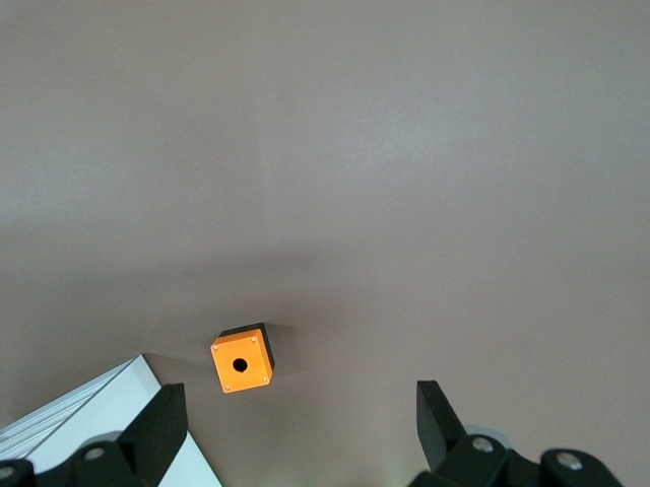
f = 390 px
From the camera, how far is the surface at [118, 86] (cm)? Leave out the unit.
58.9
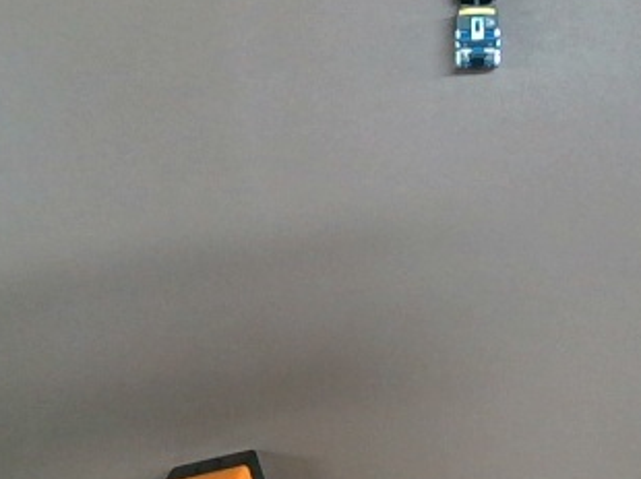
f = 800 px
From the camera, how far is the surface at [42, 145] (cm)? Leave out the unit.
62.5
